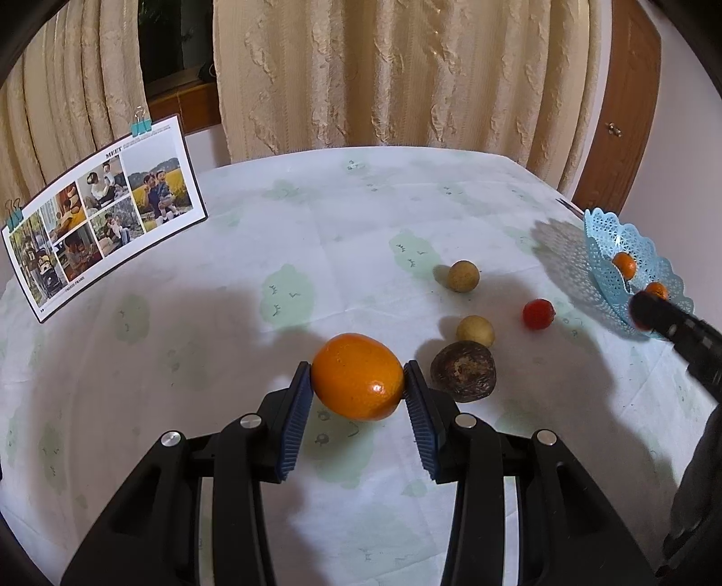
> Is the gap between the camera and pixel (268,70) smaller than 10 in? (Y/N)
N
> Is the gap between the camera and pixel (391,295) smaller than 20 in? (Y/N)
Y
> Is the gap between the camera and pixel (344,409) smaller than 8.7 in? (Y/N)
Y
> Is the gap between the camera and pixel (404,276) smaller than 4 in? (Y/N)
N
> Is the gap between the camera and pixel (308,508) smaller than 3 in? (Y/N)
N
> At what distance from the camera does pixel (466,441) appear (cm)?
Estimated at 6.8 cm.
